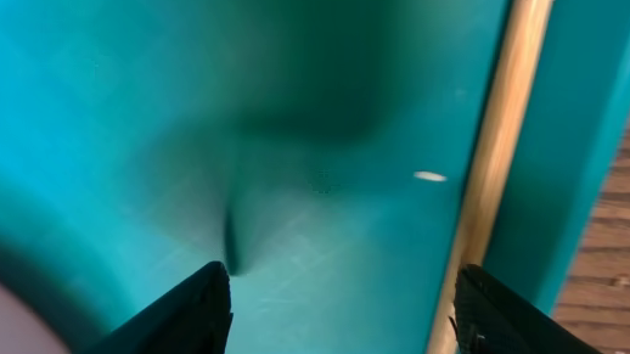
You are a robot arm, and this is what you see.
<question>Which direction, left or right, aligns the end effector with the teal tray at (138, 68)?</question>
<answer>left</answer>
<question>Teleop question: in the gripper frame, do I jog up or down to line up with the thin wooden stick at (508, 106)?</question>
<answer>up</answer>
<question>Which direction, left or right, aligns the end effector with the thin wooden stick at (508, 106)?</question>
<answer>right</answer>
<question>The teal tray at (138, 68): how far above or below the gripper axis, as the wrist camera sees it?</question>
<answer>5.0 centimetres up</answer>
